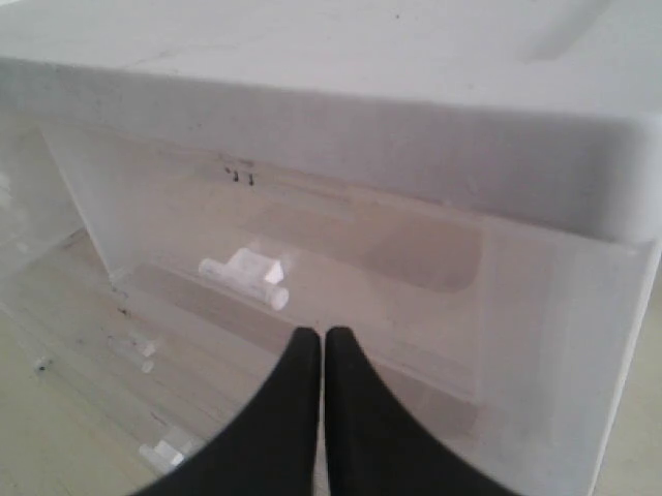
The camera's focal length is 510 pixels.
Prompt: What's the camera's distance to point [441, 188]?
Options: 128 millimetres | 213 millimetres | 355 millimetres | 76 millimetres
Response: 76 millimetres

Prompt: Which has the lower depth value, point [365, 379] or point [115, 407]?
Options: point [365, 379] | point [115, 407]
Response: point [365, 379]

Prompt: what depth is point [65, 457] at
Options: 620 millimetres | 304 millimetres | 1262 millimetres
Response: 304 millimetres

Prompt: I want to know how far point [382, 437] is from the camera.
Options: 73 millimetres | 160 millimetres
Response: 73 millimetres

Prompt: What distance separates point [439, 155] from point [441, 188] in mm? No need to be exact.
Response: 5 millimetres

Prompt: Please determine how far apart point [96, 75] and point [65, 457] are.
Options: 141 millimetres | 1025 millimetres | 273 millimetres | 529 millimetres
Response: 273 millimetres

Prompt: How far is point [96, 75] from me, looking through this camera?
Options: 55 millimetres | 119 millimetres
Response: 119 millimetres

Prompt: What depth would a depth sensor at the camera report for point [439, 155]?
Options: 74 millimetres | 35 millimetres
Response: 74 millimetres

